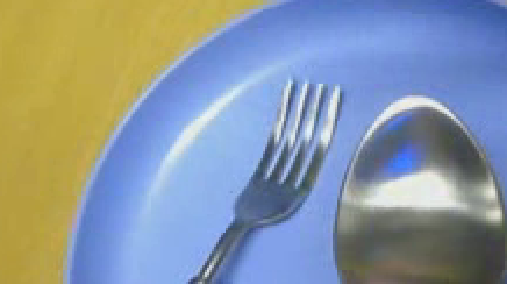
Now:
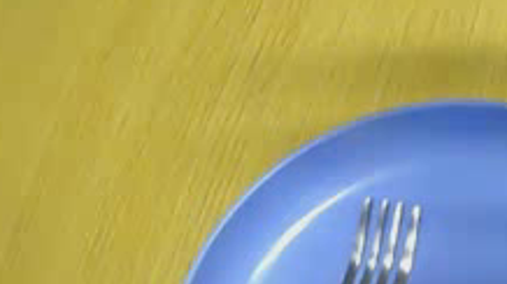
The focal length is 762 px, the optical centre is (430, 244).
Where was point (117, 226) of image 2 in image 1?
[56, 120]
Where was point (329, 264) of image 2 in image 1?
[246, 145]
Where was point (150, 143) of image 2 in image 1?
[96, 38]
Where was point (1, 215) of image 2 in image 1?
out of view
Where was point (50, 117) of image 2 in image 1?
[9, 19]
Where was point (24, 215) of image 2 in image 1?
out of view
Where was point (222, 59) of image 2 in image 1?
out of view
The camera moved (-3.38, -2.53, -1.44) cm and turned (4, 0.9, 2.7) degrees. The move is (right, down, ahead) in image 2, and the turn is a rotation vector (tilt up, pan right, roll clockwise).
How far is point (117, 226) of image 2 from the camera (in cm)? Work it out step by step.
Match in image 1: (56, 120)
Lens distortion: too large to triangulate
Estimated depth ≈ 32.6 cm
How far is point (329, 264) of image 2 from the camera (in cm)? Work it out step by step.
Match in image 1: (246, 145)
Lens distortion: too large to triangulate
Estimated depth ≈ 28.2 cm
